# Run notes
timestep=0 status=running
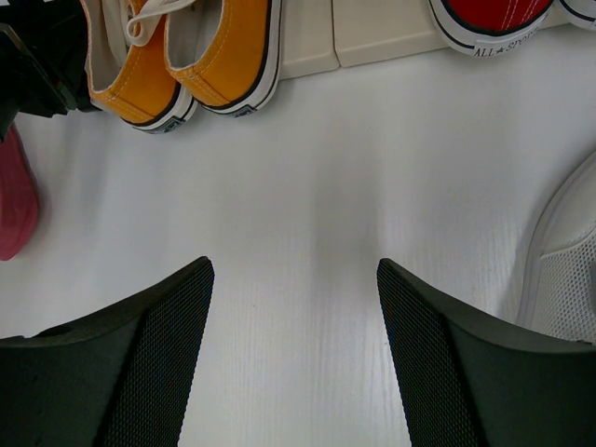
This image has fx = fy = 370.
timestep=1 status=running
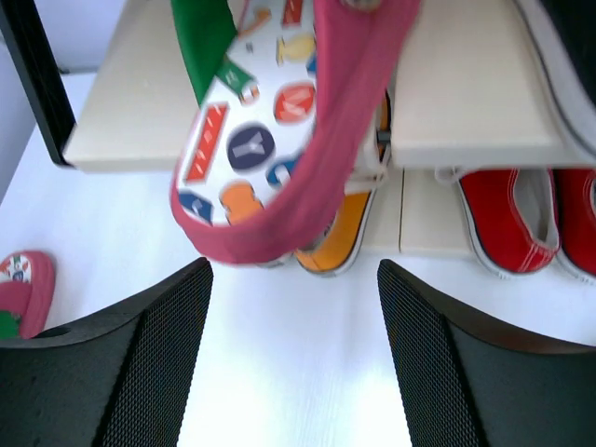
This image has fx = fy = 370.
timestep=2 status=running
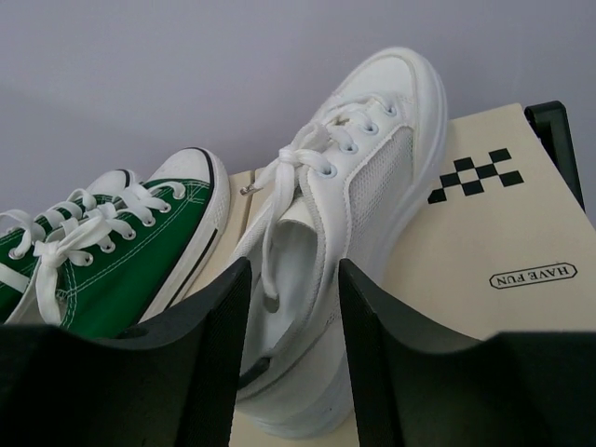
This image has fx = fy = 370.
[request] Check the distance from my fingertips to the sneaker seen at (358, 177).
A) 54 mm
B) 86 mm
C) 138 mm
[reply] A
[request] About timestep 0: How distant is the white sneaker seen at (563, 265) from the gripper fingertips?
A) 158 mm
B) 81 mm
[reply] A
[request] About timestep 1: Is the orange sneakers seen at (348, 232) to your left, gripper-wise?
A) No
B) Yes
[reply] A
